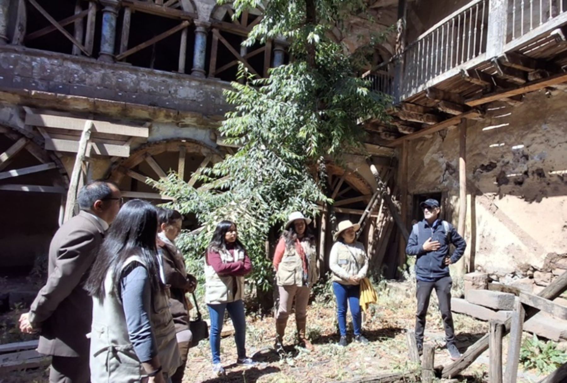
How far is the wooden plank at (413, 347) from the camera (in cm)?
421.5
